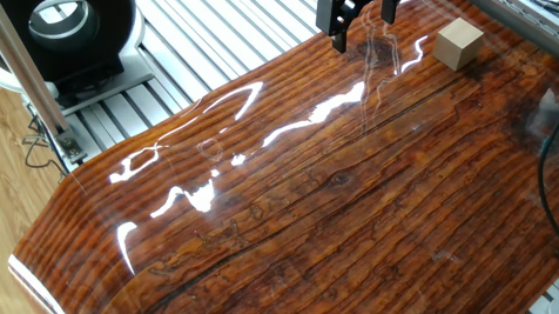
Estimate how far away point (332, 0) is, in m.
0.640
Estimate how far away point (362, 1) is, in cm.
67.2
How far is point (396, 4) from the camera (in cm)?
73.6
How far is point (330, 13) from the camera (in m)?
0.653
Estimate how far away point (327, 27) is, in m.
0.670
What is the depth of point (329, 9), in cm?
65.1
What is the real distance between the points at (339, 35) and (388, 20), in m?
0.097
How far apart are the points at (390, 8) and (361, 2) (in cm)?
8.6
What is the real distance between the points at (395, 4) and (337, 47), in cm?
10.1
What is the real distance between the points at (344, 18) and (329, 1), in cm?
4.1
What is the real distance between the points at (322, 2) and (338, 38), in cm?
6.1
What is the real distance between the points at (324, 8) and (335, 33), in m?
0.047
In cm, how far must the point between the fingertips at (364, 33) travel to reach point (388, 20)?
4.3
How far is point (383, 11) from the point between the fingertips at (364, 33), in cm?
4.5
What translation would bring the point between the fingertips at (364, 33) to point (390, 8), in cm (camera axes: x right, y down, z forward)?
3.5, -3.3, -0.2
